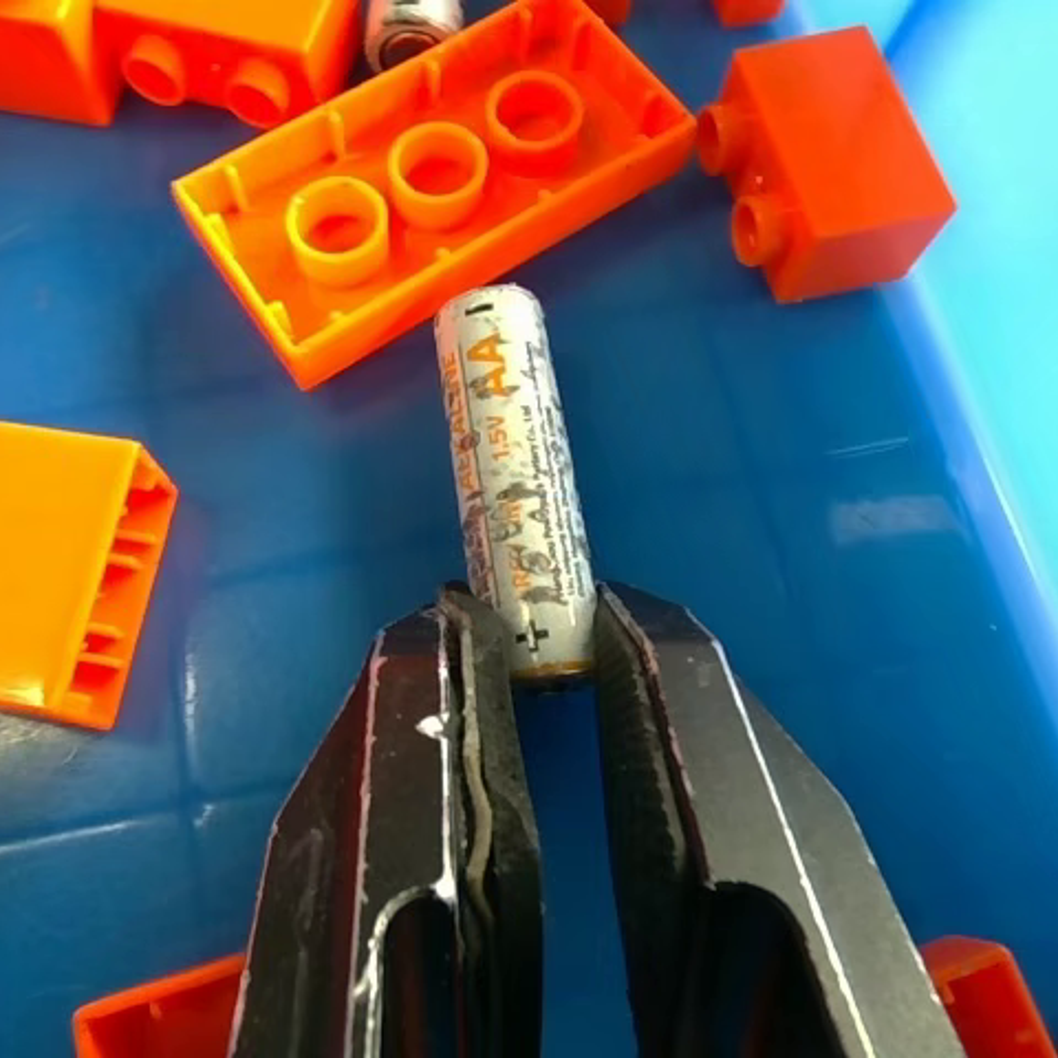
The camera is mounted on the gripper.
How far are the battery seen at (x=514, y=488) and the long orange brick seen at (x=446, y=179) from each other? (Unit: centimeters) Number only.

4.9

